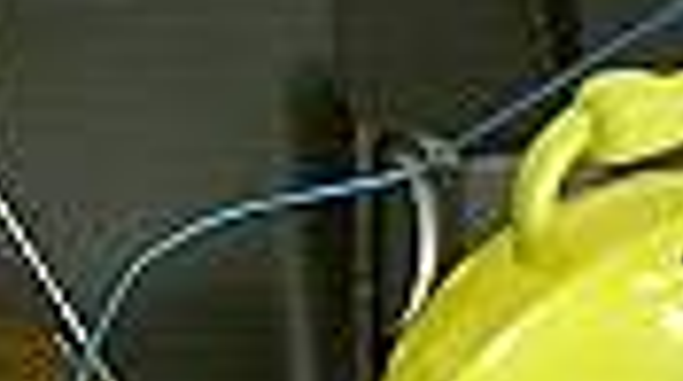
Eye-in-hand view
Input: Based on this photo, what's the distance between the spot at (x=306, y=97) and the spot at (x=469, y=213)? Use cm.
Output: 14.3 centimetres.
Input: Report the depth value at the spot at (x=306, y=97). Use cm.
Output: 43.6 centimetres.
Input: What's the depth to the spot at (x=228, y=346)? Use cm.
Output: 38.4 centimetres.
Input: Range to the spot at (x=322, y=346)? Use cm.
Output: 39.6 centimetres.
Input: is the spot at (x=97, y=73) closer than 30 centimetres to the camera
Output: No.
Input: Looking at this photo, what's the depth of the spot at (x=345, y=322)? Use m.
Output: 0.395 metres.
